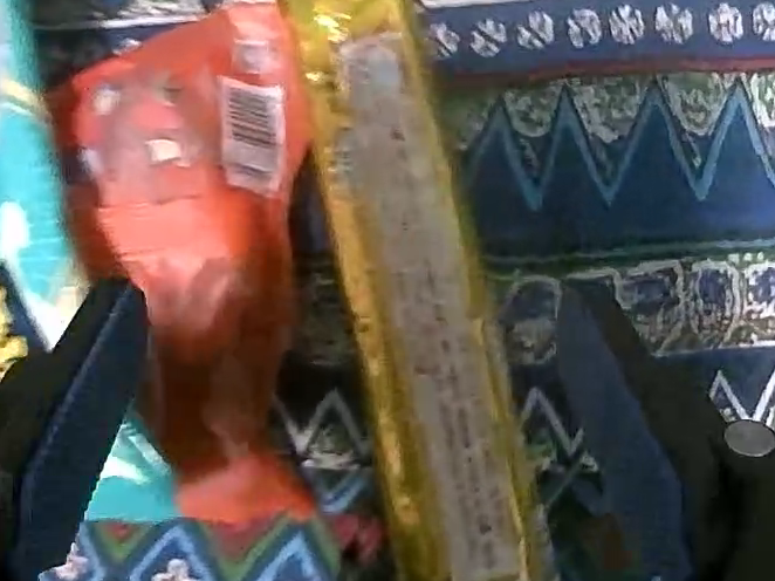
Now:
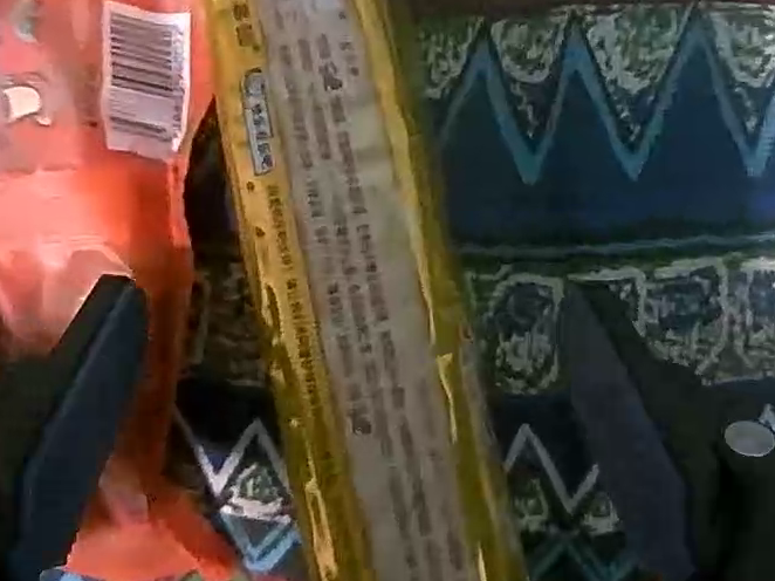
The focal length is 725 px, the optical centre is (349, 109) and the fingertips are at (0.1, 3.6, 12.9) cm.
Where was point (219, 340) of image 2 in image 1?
[304, 331]
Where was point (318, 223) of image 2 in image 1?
[391, 232]
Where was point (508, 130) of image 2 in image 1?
[518, 172]
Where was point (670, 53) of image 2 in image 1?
[635, 113]
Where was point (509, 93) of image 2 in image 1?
[518, 144]
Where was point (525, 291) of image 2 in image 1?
[533, 288]
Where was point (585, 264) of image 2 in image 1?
[577, 266]
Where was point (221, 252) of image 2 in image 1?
[311, 263]
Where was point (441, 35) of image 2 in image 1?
[469, 103]
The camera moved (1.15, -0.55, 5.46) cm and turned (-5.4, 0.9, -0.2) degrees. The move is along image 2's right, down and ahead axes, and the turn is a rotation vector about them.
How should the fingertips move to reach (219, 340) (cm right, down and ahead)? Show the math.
Same point in image 1: (304, 331)
Lens distortion: small
With the camera's turn undone = (304, 331) rotated by (5.4, -0.9, 0.2) degrees = (293, 258)
Shift in y = 258 - 340 = -82 px
Pixels from centre = 258 - 109 = 149 px
Depth = (focal length × move down - pixels from centre × move ahead) / shift = (725 × (-0.55) - 149 × 5.46) / (-82) = (-398.75 - 813.54) / (-82) = -1212.29 / (-82) = 14.8 cm
Right of the camera ≈ -2.8 cm
Down from the camera ≈ 4.9 cm
From the fingertips = (right, down, depth) - fingertips = (-2.8, 4.9, 14.8) - (0.1, 3.6, 12.9) = (-2.9, 1.3, 1.9) cm
If I closed now, would that point be between the fingertips? maybe
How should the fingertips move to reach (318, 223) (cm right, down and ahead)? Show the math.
Same point in image 1: (391, 232)
Lens distortion: small
With the camera's turn undone = (391, 232) rotated by (5.4, -0.9, 0.2) degrees = (379, 163)
Shift in x = 379 - 318 = 61 px
Pixels from centre = 379 - 349 = 30 px
Depth = (focal length × move right - pixels from centre × move ahead) / shift = (725 × 1.15 - 30 × 5.46) / 61 = (833.75 - 163.8) / 61 = 669.95 / 61 = 11.0 cm
Right of the camera = (x - centre x) × depth / focal length = (318 - 349) × 11.0 / 725 = -0.5 cm
Down from the camera = (y - centre y) × depth / focal length = (223 - 109) × 11.0 / 725 = 1.7 cm
From the fingertips = (right, down, depth) - fingertips = (-0.5, 1.7, 11.0) - (0.1, 3.6, 12.9) = (-0.6, -1.9, -1.9) cm
If I closed now, would that point be between the fingertips? no
